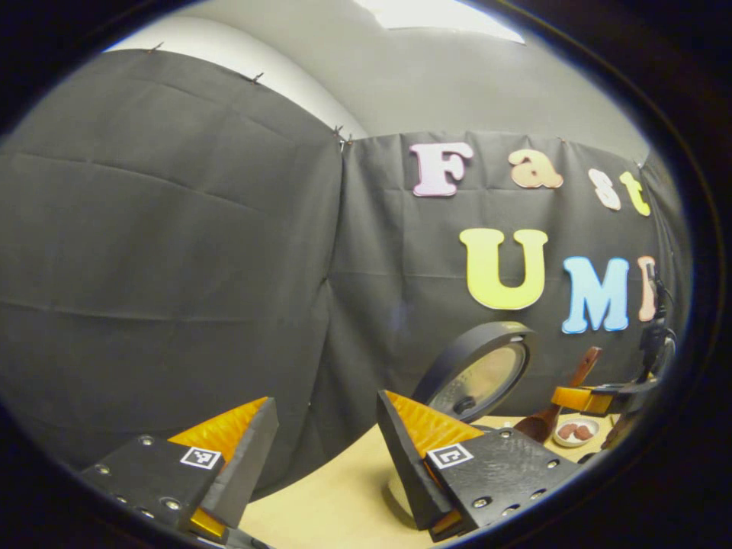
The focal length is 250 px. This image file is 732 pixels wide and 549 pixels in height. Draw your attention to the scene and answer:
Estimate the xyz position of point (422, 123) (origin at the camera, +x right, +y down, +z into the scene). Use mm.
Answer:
(753, -2009, 2329)

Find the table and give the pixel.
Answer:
(326, 502)

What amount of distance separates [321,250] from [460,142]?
92.3cm

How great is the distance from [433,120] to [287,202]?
7.989ft

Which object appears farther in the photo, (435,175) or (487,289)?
(435,175)

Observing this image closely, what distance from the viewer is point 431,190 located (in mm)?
981

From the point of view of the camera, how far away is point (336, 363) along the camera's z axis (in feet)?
3.150

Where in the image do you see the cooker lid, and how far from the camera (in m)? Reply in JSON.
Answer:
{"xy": [474, 374], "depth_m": 0.350}

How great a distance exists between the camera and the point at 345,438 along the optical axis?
3.082ft

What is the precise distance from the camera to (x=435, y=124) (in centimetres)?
228.0

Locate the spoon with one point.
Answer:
[536,426]

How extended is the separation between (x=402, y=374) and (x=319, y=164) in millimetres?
1110

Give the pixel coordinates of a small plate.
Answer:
(573, 432)

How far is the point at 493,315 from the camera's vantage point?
2.599 ft

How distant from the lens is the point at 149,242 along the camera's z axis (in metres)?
0.402

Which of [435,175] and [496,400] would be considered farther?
[435,175]

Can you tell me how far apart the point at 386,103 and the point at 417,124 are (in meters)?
0.505

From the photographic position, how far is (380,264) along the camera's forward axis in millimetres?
981

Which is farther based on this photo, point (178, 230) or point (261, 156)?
point (261, 156)

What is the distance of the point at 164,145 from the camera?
1.276ft

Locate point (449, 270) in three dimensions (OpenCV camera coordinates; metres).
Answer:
(0.318, -0.018, 0.884)
